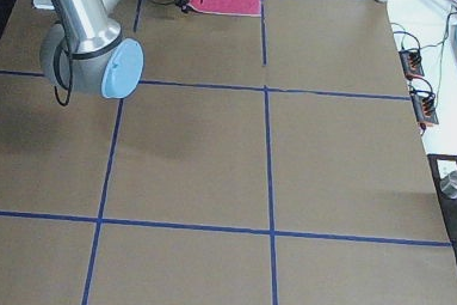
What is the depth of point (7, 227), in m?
1.01
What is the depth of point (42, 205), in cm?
103.9
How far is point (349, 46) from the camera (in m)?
1.33
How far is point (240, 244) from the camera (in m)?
0.99
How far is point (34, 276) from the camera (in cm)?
95.0
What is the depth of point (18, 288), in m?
0.93
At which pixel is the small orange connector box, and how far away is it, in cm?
(411, 59), 137.7 cm
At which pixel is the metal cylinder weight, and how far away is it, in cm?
(455, 184), 107.9 cm
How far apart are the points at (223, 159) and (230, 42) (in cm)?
39.7
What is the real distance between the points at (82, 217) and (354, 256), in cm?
62.4
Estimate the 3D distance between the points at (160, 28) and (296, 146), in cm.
55.4
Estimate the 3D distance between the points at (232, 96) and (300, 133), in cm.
20.9
